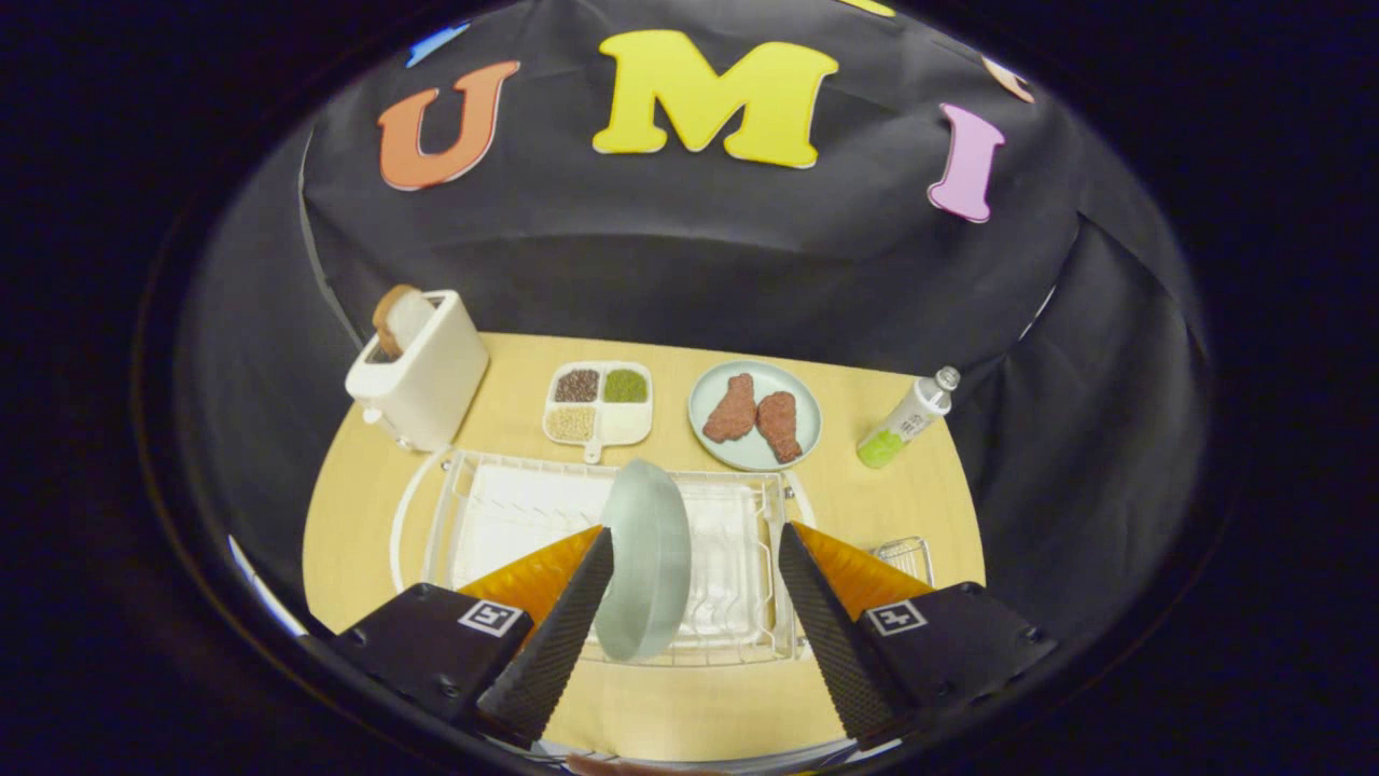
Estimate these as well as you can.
Quick one: tapping the white toaster to move it farther from the small bottle near (927, 402). right or left side, as seen in the image?
=> Right.
If you walked around to the far side and faced the camera, would the small bottle near (927, 402) be on your right or left relative to the white toaster?
=> Left.
